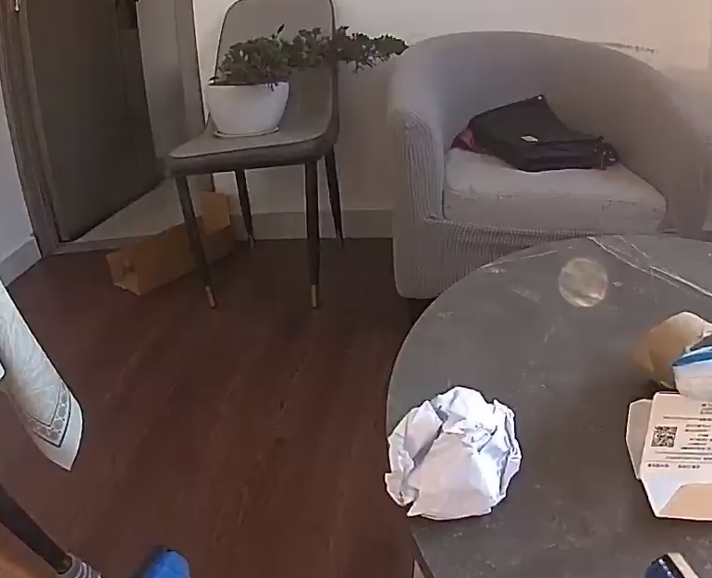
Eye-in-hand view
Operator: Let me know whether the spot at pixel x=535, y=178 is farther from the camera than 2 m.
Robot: Nope
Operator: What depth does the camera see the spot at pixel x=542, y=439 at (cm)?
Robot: 24.4
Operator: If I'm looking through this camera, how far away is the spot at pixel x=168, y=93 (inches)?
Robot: 103.8
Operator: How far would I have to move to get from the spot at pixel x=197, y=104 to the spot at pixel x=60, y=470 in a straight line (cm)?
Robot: 122.7
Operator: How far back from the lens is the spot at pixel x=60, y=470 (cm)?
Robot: 97.8
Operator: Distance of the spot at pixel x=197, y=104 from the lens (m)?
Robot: 1.753
